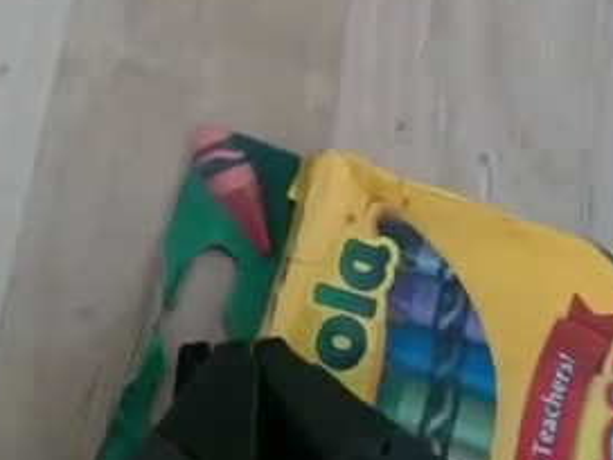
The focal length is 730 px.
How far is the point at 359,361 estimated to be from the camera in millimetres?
98

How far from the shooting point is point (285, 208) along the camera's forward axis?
0.328ft

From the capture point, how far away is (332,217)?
10.0cm

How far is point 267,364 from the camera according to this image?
3.64 inches

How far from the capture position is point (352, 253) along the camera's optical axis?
0.10 m

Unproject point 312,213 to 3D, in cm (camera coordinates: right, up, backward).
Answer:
(0.0, 0.2, -10.0)

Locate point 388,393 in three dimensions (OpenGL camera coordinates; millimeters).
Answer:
(10, -21, -99)

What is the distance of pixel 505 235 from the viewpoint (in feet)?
0.35

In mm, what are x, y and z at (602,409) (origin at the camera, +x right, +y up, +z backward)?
(39, -24, -106)

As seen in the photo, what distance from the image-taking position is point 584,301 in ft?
0.36

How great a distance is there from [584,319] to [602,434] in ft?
0.05

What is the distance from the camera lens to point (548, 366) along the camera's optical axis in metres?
0.10

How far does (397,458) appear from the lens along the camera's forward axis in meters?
0.07
